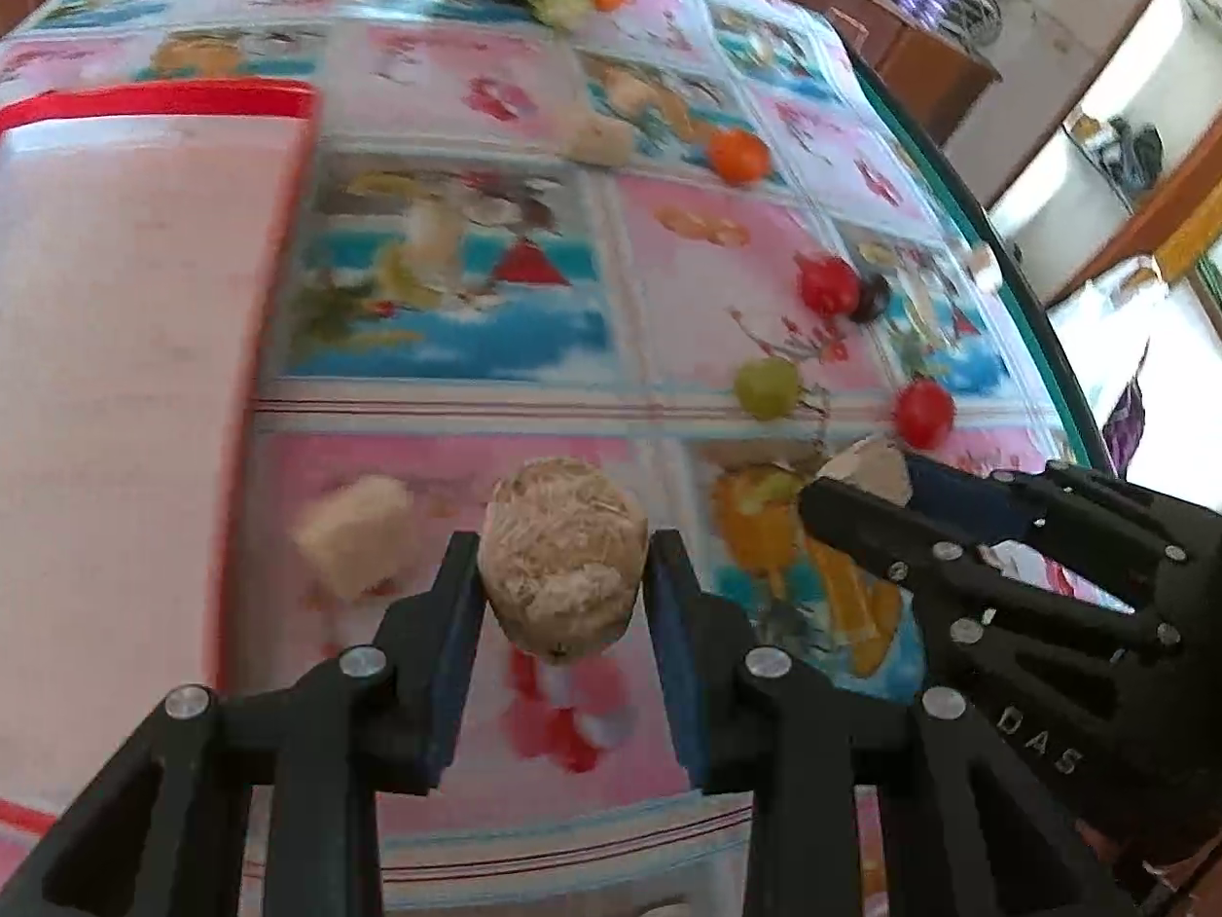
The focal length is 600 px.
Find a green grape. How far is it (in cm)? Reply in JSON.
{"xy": [767, 385], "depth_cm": 22.0}
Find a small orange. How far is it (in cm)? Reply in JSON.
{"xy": [740, 156], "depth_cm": 29.7}
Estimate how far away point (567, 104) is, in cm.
31.6
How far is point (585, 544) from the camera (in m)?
0.100
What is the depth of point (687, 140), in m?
0.329
